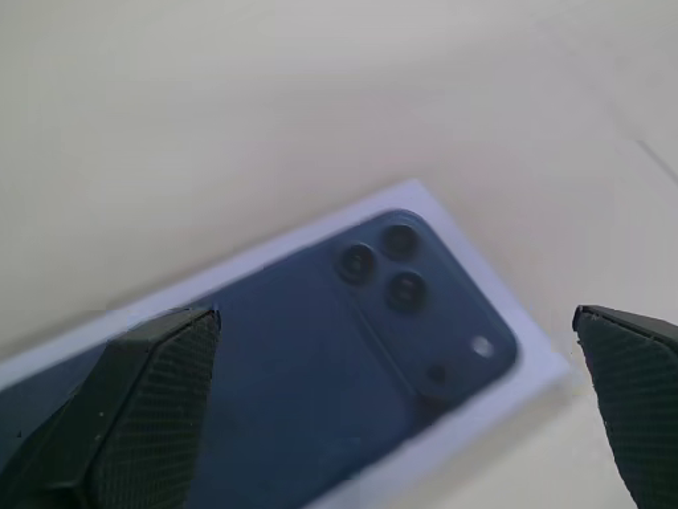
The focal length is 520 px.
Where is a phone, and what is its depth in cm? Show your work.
Pixel: (355, 341)
Edges: (223, 287), (345, 480)
Apparent size = √((345 − 223)² + (480 − 287)²) = 228 px
Actual size ≈ 7.6 cm
Depth = focal length × actual size ÷ apparent size = 520 × 7.6 ÷ 228 = 17.3 cm
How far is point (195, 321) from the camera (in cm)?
8.7
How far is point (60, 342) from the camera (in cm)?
16.8
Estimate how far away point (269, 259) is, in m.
0.19
